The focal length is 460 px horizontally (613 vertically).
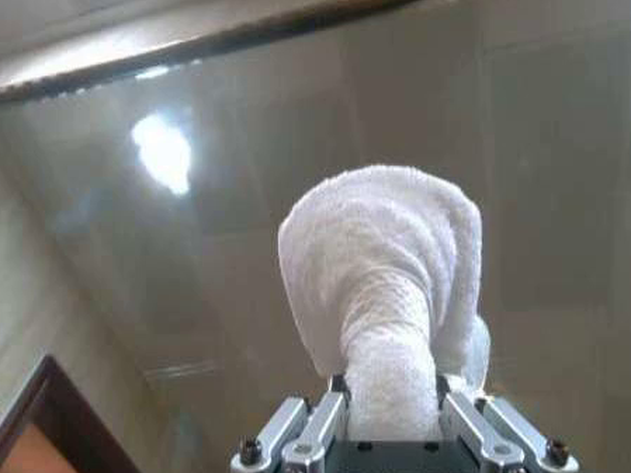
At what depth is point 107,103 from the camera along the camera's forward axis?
3.935 ft

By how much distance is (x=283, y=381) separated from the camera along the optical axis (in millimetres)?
1597

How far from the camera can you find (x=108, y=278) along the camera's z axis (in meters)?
1.52

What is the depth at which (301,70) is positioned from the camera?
103.0 cm

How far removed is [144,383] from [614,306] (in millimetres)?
1568

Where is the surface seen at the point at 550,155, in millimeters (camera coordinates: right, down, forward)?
(534, -140, 988)

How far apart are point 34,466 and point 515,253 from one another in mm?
1521

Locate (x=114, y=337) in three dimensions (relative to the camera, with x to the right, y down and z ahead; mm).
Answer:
(-682, 260, 1643)

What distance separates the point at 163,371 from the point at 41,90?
3.234ft

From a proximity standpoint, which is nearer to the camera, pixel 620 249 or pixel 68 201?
pixel 620 249

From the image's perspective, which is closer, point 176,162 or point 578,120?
point 578,120

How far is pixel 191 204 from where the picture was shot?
4.236ft

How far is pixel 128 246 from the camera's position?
4.683 ft

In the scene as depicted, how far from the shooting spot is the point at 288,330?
4.819ft

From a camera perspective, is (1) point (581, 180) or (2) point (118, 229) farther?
(2) point (118, 229)

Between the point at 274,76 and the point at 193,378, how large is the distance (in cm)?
97.8

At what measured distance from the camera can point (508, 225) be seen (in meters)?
1.10

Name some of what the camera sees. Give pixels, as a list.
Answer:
- towel (381, 282)
